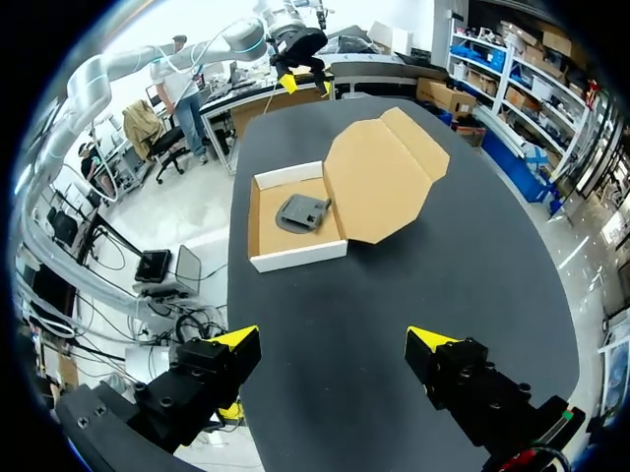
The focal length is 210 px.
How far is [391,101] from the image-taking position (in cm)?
67.2

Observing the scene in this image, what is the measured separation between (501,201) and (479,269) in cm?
24.4

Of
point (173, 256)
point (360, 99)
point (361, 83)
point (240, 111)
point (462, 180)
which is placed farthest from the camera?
point (361, 83)

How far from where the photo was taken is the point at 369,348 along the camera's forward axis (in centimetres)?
25.7

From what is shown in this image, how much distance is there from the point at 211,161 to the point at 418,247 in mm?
2359

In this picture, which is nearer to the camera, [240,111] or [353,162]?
[353,162]

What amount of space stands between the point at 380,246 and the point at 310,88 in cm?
149.5

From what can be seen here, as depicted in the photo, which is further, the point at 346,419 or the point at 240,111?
the point at 240,111

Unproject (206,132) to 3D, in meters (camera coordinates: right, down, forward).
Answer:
(-1.449, -1.400, 1.811)

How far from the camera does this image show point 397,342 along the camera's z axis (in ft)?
0.845

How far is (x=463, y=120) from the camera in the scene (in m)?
1.494

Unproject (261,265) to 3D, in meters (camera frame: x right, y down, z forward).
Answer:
(-0.102, 0.020, 0.296)

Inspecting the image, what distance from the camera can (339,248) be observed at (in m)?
0.300

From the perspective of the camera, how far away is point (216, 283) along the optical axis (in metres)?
1.028

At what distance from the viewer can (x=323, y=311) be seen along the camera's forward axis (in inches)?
11.32

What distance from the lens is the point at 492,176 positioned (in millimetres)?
425

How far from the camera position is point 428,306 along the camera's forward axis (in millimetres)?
279

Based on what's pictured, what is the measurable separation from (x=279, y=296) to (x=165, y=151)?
2.707 metres

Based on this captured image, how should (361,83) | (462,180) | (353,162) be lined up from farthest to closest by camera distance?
(361,83)
(462,180)
(353,162)

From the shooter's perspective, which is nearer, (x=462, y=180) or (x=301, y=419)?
(x=301, y=419)

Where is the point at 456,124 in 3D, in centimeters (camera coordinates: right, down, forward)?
(122.4, -123.4, 144.9)

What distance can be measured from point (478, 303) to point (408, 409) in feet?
0.663

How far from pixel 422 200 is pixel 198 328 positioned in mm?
1122
